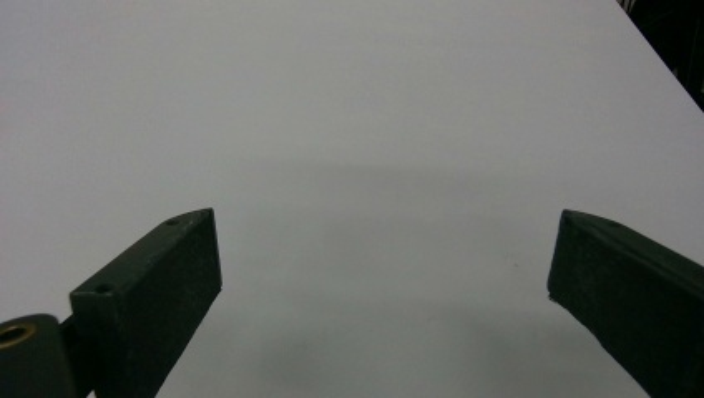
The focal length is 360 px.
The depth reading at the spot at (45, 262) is 133 millimeters.
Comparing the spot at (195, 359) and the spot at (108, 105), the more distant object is the spot at (108, 105).
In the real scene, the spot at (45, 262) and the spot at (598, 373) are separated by 190 millimeters, point to point.
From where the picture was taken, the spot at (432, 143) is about 168 millimeters away.
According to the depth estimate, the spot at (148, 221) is 143 millimeters from the camera.
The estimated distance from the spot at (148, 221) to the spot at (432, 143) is 126 millimeters.
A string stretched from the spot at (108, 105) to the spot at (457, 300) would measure 199 millimeters.
